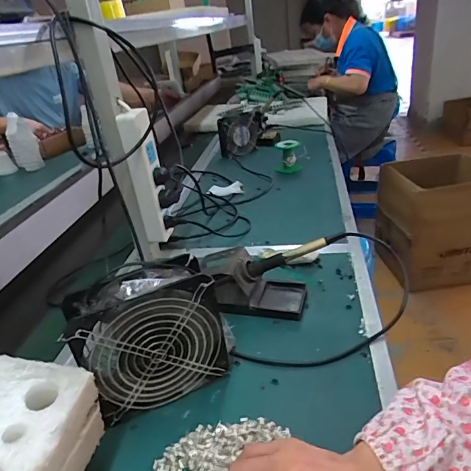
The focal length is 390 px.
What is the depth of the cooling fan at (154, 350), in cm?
42.6
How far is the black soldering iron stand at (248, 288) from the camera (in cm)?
56.1
